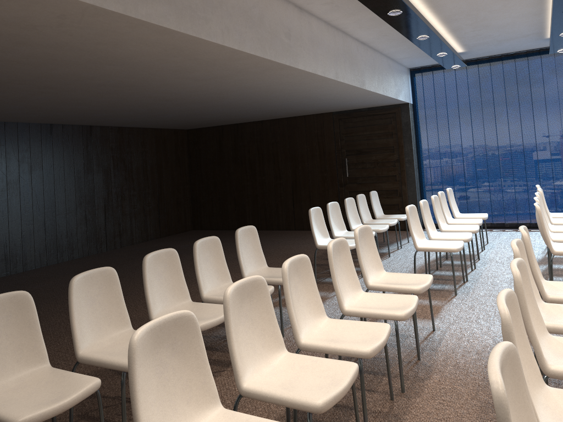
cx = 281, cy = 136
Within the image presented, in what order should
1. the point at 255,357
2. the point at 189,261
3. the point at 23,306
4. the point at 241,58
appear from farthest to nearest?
the point at 189,261
the point at 241,58
the point at 23,306
the point at 255,357

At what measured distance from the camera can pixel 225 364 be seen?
143 inches

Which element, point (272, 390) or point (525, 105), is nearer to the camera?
point (272, 390)

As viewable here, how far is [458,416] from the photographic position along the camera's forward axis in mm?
2687

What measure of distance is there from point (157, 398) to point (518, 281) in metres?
1.68

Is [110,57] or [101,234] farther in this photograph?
[101,234]

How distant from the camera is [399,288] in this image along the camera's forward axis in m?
3.67

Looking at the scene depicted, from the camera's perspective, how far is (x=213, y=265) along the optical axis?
13.4 ft

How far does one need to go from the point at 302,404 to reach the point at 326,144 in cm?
814

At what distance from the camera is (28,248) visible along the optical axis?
8.00 m

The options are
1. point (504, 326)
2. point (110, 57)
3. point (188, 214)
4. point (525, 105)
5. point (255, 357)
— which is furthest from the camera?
point (188, 214)

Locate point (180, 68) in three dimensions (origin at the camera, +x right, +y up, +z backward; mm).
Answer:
(-984, 662, -4672)

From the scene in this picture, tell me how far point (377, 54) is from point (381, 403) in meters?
5.71

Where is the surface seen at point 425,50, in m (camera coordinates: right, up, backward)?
(2.03, 1.22, -6.81)

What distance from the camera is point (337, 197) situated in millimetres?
9941

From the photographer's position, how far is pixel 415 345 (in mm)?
3723

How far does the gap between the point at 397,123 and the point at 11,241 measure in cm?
707

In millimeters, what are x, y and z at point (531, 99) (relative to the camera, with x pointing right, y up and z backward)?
(4410, 661, -8504)

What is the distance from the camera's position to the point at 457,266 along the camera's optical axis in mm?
6141

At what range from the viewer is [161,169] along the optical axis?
35.9 ft

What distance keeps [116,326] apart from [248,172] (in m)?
7.95

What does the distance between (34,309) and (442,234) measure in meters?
4.67

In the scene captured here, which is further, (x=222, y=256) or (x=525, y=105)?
(x=525, y=105)
